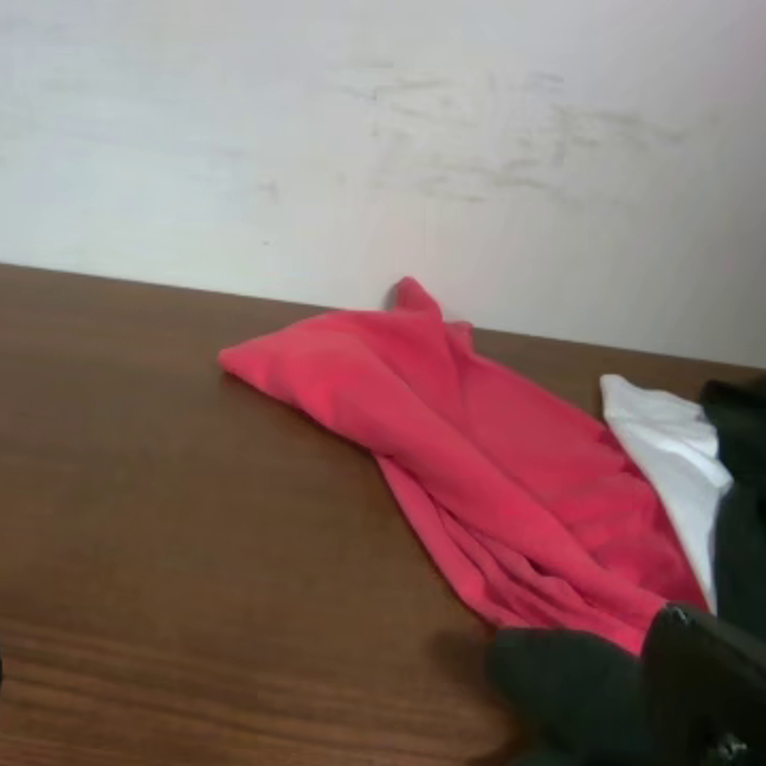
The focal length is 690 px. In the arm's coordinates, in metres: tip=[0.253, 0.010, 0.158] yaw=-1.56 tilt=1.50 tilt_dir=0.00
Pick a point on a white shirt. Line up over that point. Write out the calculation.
White shirt: at (673, 473)
Spot straight below the gripper: below the image
Error right in the image ~ 0.230 m
Error up in the image ~ 0.273 m
Image right, in the arm's axes = (cos(yaw), sin(yaw)) = (cos(-1.56), sin(-1.56)) = (0.011, -1.000)
Image up, in the arm's axes = (-sin(yaw), cos(yaw)) = (1.000, 0.011)
Move = error right * image right + error up * image up = 0.230 * (0.011, -1.000) + 0.273 * (1.000, 0.011) = (0.276, -0.227) m
Goal = tip + move = (0.253, 0.010) + (0.276, -0.227) = (0.529, -0.217) m
Distance to move = sqrt(0.276**2 + (-0.227)**2) = 0.357 m
Lined up before moving (within 0.02 m)? 0.357 >= 0.02, so no
